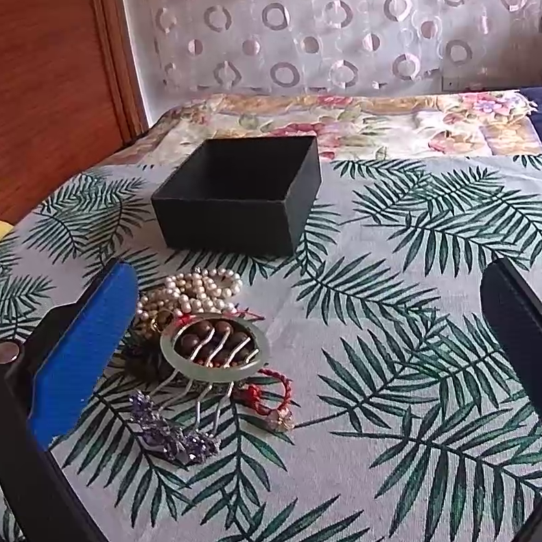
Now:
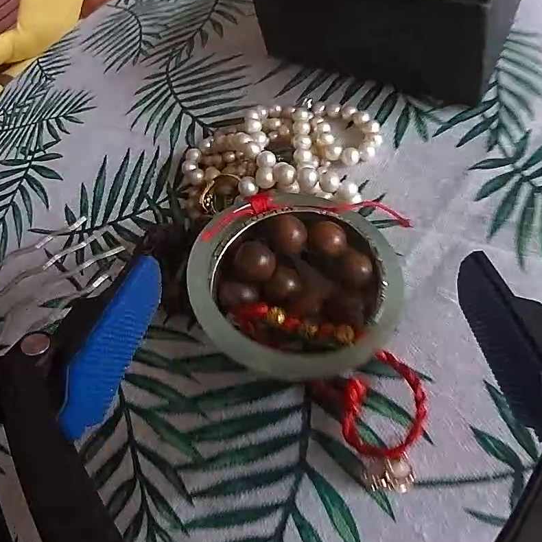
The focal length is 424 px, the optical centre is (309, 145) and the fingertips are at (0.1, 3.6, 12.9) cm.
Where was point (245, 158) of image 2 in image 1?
[171, 301]
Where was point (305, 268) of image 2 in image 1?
[217, 340]
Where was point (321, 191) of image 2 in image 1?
[215, 310]
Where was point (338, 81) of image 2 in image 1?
[212, 256]
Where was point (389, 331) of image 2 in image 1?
[265, 362]
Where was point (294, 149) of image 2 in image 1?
[196, 294]
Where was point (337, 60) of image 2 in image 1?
[210, 243]
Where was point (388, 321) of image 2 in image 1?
[263, 358]
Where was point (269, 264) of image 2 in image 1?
[199, 342]
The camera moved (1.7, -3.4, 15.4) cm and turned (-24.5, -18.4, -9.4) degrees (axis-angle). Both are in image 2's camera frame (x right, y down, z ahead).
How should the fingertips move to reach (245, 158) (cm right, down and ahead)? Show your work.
Same point in image 1: (171, 301)
Lens distortion: too large to triangulate
Depth by eye ≈ 17.6 cm
Right of the camera = (x - centre x) · depth / focal length = (245 - 309) · 17.6 / 424 = -2.7 cm
Down from the camera = (y - centre y) · depth / focal length = (158 - 145) · 17.6 / 424 = 0.5 cm
Offset = (right, down, depth) - fingertips = (-2.7, 0.5, 17.6) - (0.1, 3.6, 12.9) = (-2.8, -3.1, 4.7) cm
Between the fingers? no
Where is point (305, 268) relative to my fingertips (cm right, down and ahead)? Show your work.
Same point in image 1: (217, 340)
Lens distortion: too large to triangulate
Depth by eye ≈ 13.3 cm
Right of the camera = (x - centre x) · depth / focal length = (305 - 309) · 13.3 / 424 = -0.1 cm
Down from the camera = (y - centre y) · depth / focal length = (268 - 145) · 13.3 / 424 = 3.9 cm
Offset = (right, down, depth) - fingertips = (-0.1, 3.9, 13.3) - (0.1, 3.6, 12.9) = (-0.2, 0.3, 0.4) cm
Between the fingers? yes
